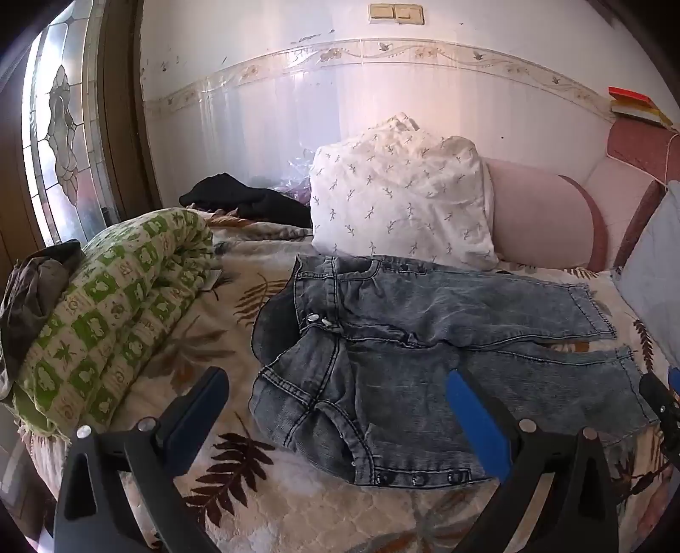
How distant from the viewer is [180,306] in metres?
0.416

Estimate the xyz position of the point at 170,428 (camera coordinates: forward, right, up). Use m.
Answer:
(0.062, -0.052, -0.043)

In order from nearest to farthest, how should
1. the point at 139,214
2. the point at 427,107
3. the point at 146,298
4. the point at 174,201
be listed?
the point at 146,298, the point at 427,107, the point at 139,214, the point at 174,201

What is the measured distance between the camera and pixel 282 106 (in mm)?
700

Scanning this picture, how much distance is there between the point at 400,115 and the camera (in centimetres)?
62.7

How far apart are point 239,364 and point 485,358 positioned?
1.026 ft

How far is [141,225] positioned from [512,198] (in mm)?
750

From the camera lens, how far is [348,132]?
71.4 cm

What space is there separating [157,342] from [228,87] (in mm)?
900

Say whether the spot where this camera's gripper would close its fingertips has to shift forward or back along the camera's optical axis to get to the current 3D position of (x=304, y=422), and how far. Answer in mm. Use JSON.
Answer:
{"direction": "forward", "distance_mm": 85}

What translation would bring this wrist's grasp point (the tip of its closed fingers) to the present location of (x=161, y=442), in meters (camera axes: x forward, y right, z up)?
(-0.074, -0.052, -0.010)

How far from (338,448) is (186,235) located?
460 mm

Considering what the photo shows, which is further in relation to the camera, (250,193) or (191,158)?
(191,158)

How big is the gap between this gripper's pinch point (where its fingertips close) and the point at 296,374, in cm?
13.5

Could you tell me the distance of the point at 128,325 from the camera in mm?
306

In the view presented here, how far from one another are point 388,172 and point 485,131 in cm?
43.8

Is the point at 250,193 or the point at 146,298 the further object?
the point at 250,193

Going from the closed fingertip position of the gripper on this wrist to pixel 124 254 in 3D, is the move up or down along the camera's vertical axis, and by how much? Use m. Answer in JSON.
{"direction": "up", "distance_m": 0.093}

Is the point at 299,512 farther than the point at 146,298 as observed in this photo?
No

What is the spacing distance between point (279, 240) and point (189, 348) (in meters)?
0.328

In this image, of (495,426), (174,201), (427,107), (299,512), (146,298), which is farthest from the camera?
(174,201)

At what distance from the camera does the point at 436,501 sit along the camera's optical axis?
0.567ft

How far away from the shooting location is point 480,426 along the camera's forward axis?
0.074 m

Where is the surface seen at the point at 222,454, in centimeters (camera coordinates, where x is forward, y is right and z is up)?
(22.1, -12.1, -17.2)

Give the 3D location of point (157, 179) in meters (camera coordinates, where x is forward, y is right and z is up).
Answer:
(0.909, -0.812, 0.515)

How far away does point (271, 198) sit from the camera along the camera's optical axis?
59.4 cm

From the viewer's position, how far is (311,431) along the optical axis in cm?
21.2
